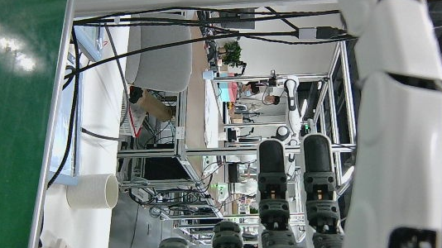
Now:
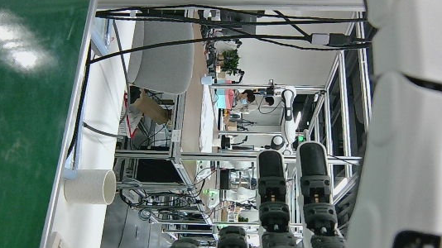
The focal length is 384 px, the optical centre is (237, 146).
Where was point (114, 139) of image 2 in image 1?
[115, 142]
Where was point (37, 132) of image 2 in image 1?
[13, 155]
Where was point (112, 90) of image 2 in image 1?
[110, 93]
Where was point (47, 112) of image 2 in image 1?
[23, 134]
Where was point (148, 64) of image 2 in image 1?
[147, 63]
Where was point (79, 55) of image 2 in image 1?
[56, 71]
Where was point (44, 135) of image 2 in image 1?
[21, 156]
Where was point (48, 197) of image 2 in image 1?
[30, 218]
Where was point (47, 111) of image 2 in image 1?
[23, 132]
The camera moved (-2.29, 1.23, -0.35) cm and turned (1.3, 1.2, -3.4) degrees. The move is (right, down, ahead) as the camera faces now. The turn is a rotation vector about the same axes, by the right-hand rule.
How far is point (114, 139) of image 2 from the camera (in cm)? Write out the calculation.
In image 1: (115, 142)
Lens distortion: small
With the camera's turn undone = (115, 142) rotated by (-1.3, -1.2, 3.4) degrees = (106, 143)
Shift in x = 106 - 114 = -8 px, too small to triangulate
Depth by eye ≈ 121.2 cm
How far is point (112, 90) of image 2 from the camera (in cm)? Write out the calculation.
In image 1: (110, 93)
Lens distortion: small
With the camera's turn undone = (110, 93) rotated by (-1.3, -1.2, 3.4) degrees = (105, 94)
Shift in x = 105 - 112 = -7 px, too small to triangulate
Depth by eye ≈ 117.9 cm
